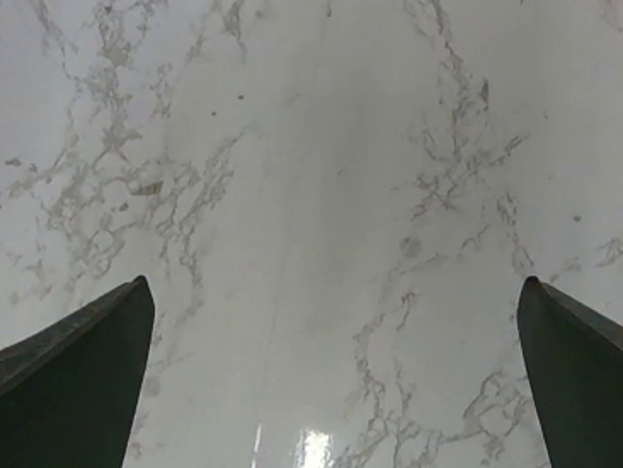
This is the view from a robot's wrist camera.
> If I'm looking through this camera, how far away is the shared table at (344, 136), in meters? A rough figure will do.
About 0.43 meters
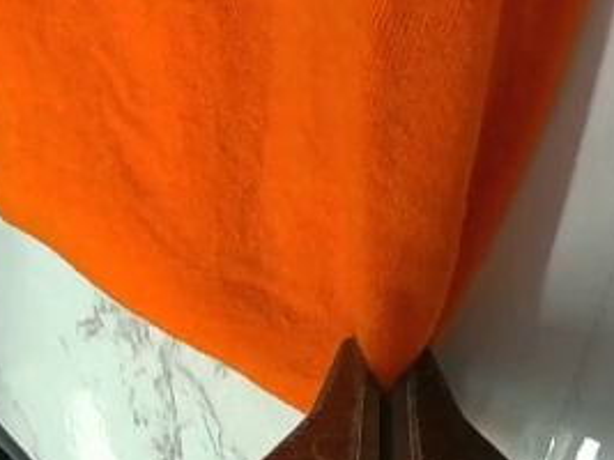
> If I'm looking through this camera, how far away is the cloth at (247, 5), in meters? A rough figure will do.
About 0.14 meters
